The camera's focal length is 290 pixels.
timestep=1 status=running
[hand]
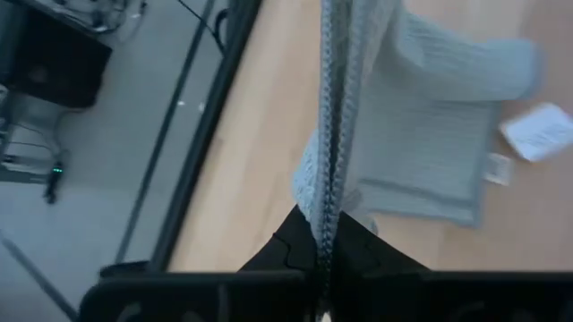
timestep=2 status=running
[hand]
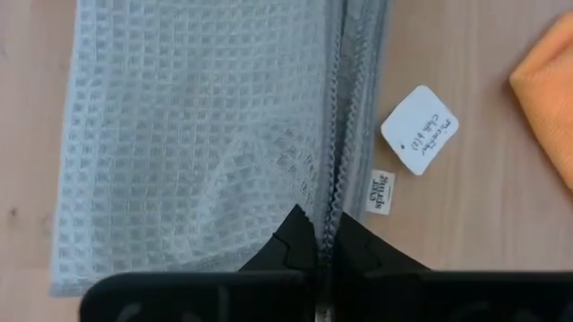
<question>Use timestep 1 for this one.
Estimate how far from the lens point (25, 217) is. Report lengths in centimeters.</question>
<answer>around 216.5 cm</answer>
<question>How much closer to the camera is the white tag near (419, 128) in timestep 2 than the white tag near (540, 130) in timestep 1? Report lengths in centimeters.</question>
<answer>7.4 cm</answer>
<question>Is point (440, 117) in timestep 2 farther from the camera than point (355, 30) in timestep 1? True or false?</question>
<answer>true</answer>
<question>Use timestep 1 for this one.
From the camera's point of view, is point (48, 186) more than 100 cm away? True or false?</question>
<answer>true</answer>
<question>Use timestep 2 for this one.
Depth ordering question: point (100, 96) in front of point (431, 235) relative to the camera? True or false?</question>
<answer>true</answer>
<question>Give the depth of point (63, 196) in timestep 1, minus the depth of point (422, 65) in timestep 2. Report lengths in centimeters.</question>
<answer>184.3 cm</answer>
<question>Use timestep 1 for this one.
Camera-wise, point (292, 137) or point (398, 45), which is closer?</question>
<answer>point (398, 45)</answer>
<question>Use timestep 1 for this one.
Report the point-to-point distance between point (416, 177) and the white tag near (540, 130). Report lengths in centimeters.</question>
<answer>around 10.3 cm</answer>
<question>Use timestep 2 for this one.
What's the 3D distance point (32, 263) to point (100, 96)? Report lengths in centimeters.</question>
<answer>around 9.3 cm</answer>
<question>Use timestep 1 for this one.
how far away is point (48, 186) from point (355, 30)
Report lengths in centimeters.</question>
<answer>around 270.7 cm</answer>
